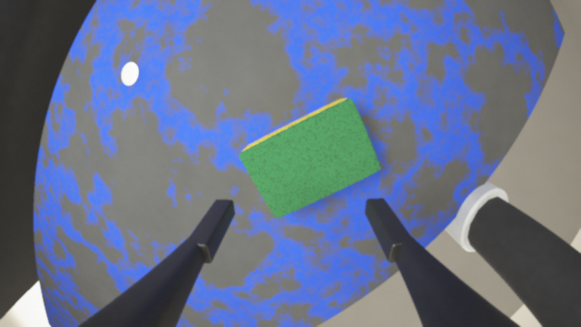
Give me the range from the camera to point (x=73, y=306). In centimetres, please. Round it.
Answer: 32cm
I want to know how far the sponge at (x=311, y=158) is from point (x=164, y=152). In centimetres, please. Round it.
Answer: 15cm
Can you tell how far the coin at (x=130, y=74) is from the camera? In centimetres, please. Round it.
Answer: 18cm
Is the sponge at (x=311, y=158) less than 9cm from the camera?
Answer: nope
